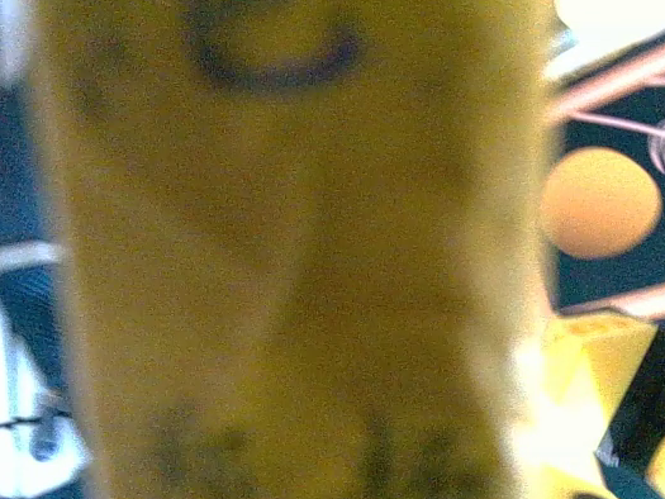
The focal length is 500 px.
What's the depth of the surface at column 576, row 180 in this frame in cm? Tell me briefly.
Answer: 81.6 centimetres.
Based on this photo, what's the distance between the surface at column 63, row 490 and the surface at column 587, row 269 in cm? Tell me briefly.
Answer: Close to 77.1 centimetres.
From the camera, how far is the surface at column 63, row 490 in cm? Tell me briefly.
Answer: The depth is 27.8 centimetres.
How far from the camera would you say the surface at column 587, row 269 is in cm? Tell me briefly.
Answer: Depth: 79.5 centimetres.
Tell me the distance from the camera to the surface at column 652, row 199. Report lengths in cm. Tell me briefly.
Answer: Looks like 75.0 centimetres.
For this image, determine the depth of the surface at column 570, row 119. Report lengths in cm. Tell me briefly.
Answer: Roughly 82.8 centimetres from the viewpoint.
